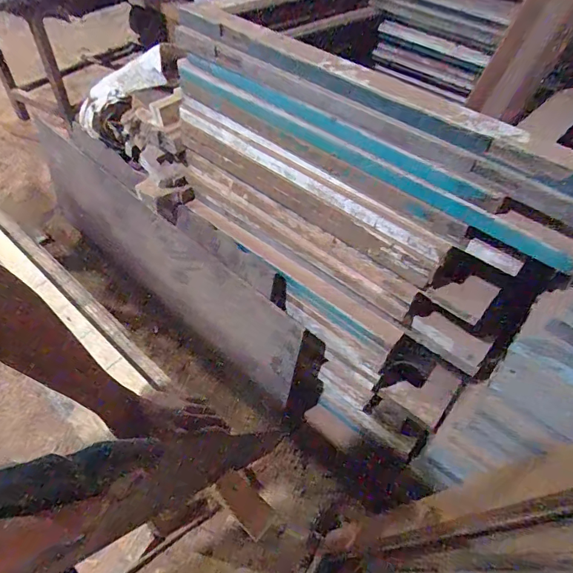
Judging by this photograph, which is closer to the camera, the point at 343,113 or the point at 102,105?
the point at 343,113

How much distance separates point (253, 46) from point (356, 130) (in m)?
0.263

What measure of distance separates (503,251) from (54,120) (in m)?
2.323

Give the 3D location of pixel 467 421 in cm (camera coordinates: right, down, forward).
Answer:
(38.4, 28.6, 87.0)

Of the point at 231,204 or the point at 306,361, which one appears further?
the point at 306,361

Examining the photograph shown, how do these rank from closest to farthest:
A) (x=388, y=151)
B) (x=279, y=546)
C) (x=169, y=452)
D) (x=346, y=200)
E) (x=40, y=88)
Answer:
1. (x=388, y=151)
2. (x=346, y=200)
3. (x=279, y=546)
4. (x=169, y=452)
5. (x=40, y=88)

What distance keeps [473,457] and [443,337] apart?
0.275 meters

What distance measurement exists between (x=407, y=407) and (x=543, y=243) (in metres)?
0.616

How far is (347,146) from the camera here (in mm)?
741

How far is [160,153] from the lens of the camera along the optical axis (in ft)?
3.735

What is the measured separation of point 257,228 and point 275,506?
0.808 metres

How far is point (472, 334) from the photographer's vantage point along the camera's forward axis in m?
0.839

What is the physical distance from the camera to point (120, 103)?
1305 millimetres

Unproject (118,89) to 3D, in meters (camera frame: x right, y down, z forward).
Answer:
(-0.534, -0.624, 1.301)

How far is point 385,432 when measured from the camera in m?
1.204

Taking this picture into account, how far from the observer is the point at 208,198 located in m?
1.150

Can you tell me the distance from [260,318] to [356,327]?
268 millimetres

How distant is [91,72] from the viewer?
2.367 metres

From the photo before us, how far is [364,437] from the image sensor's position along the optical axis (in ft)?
4.128

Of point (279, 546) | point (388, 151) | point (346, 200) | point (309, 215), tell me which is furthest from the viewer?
point (279, 546)

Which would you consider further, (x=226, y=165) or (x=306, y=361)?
(x=306, y=361)

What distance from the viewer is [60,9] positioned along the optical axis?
1.755 m

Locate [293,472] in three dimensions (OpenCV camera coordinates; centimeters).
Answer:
(2.1, 57.3, 126.1)
